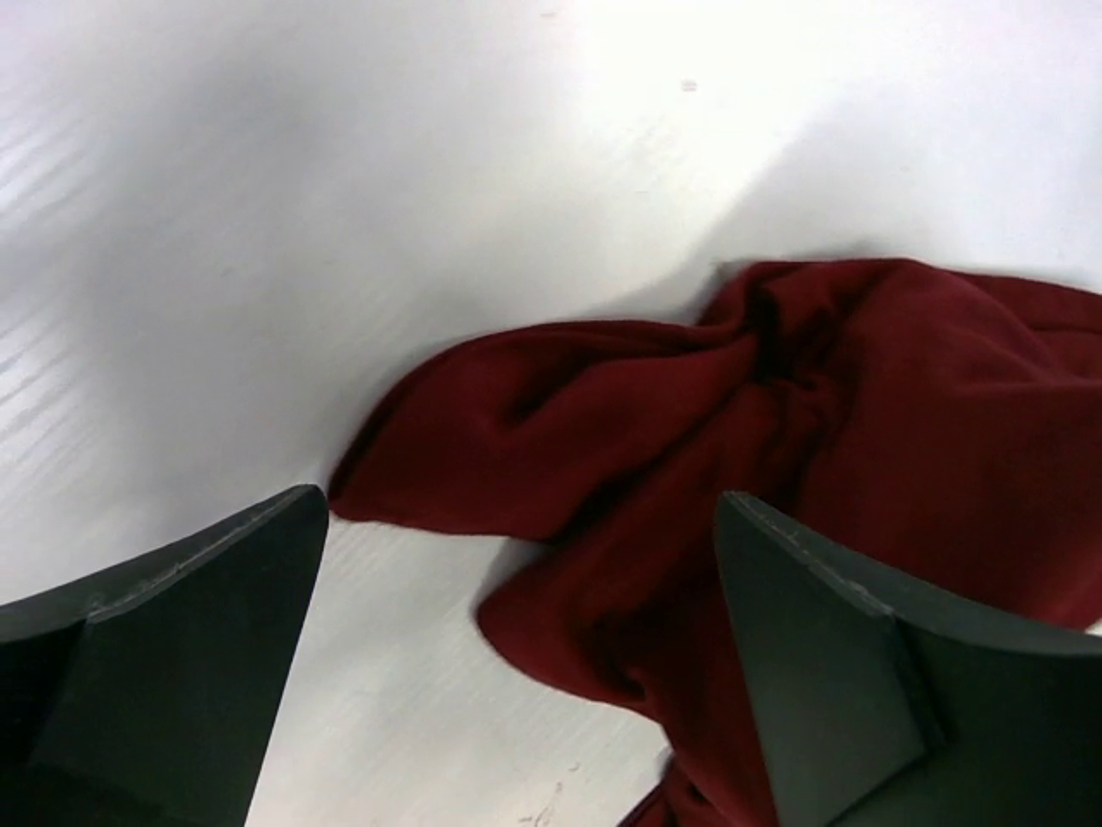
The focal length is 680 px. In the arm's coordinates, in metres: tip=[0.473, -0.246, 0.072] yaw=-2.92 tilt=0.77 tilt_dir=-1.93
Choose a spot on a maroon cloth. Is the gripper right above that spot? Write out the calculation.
Maroon cloth: pixel (908, 405)
Going straight down, the gripper lands at: (477, 469)
Error right in the picture ≈ 0.084 m
Error up in the picture ≈ 0.020 m
Picture right, in the arm's axes = (cos(yaw), sin(yaw)) = (cos(-2.92), sin(-2.92)) = (-0.976, -0.220)
Picture up, in the arm's axes = (-sin(yaw), cos(yaw)) = (0.220, -0.976)
Move = error right · picture right + error up · picture up = 0.084 · (-0.976, -0.220) + 0.020 · (0.220, -0.976) = (-0.078, -0.038) m
New position = tip + move = (0.473, -0.246) + (-0.078, -0.038) = (0.395, -0.284) m
Length of the move = √((-0.078)² + (-0.038)²) = 0.087 m
Lined up (within 0.02 m)? 0.087 ≥ 0.02, so no
